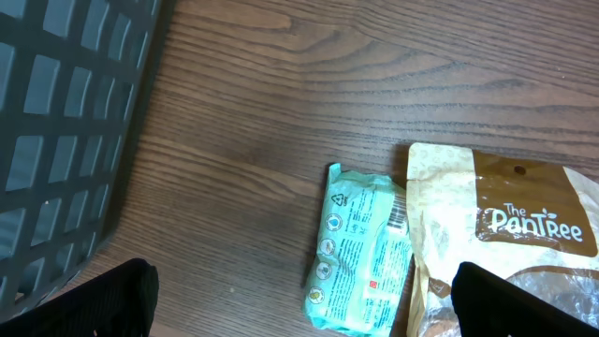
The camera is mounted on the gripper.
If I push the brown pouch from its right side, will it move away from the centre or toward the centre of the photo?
toward the centre

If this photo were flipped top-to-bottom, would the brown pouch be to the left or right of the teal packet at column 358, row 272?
right

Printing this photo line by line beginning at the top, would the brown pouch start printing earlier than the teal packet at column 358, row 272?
yes

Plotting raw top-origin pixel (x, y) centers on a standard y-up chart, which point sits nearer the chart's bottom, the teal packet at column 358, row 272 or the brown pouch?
the brown pouch

